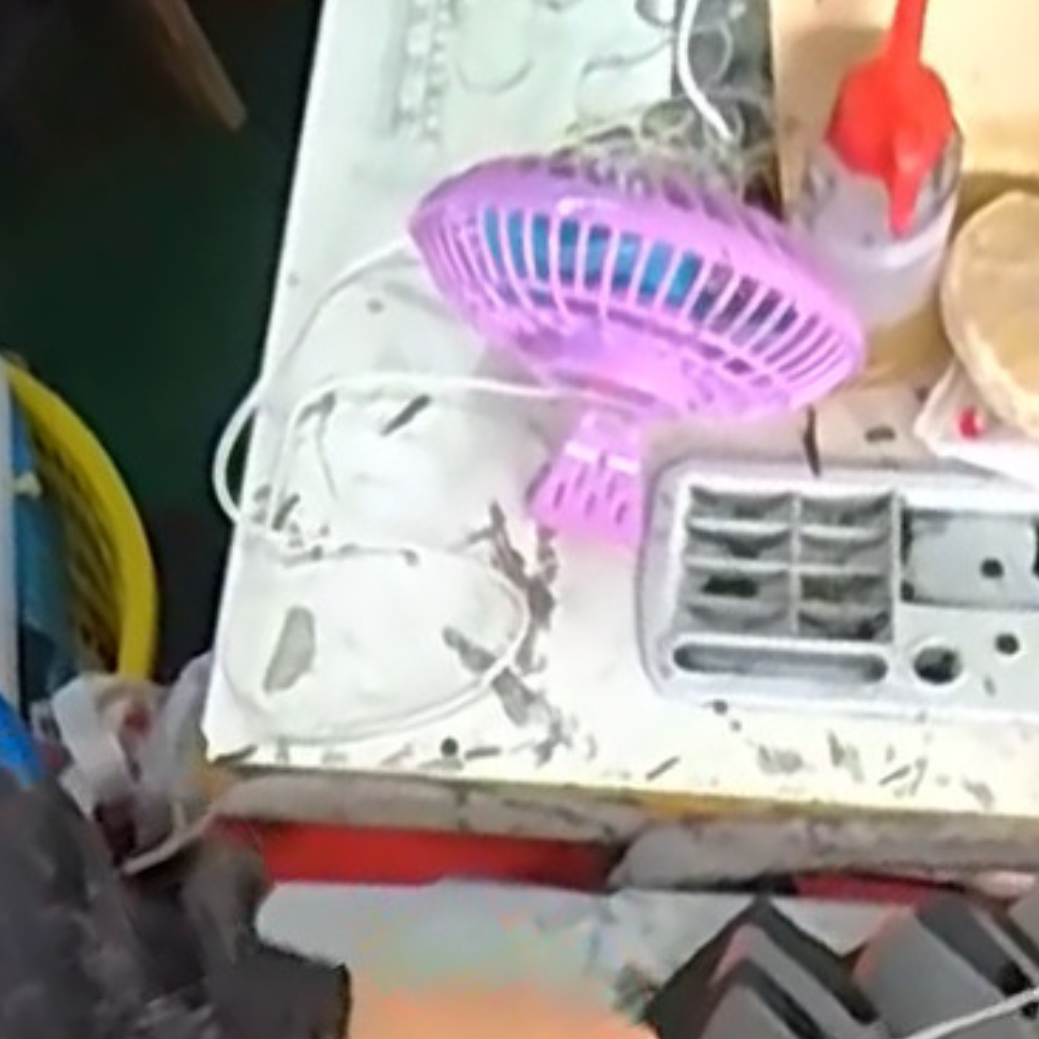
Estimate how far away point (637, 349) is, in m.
0.502
